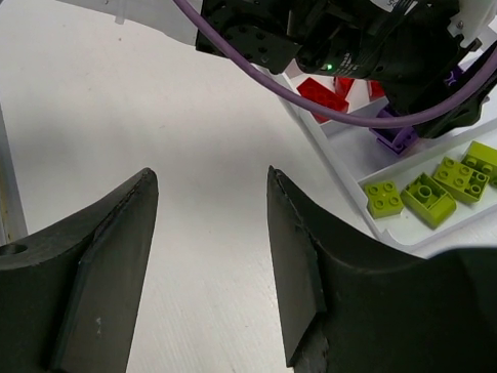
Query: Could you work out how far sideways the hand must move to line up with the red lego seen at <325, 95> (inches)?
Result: Right: 5 in.
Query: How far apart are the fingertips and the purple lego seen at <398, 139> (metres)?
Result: 0.35 m.
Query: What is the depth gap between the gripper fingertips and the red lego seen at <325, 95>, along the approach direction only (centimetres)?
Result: 27 cm.
